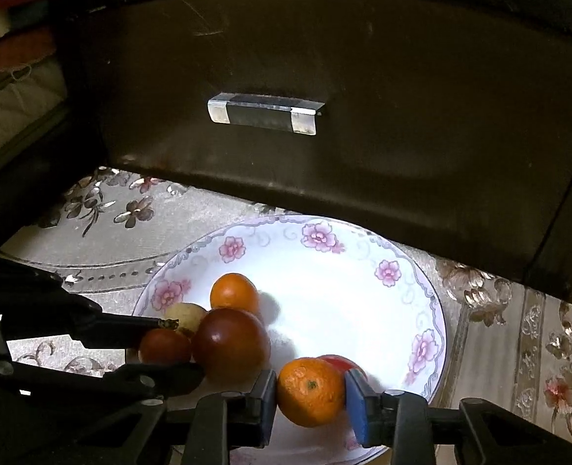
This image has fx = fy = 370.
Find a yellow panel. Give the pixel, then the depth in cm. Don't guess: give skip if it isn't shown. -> skip
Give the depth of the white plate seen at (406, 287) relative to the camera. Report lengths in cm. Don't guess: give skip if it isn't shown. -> 20.8
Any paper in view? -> No.
